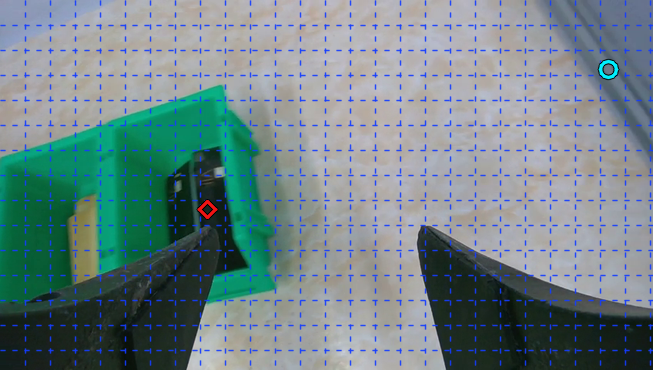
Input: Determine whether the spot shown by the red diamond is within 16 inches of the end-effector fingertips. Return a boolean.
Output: True
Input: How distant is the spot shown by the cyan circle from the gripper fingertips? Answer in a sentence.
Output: The spot shown by the cyan circle lies roughly 13.3 inches from the fingertips.
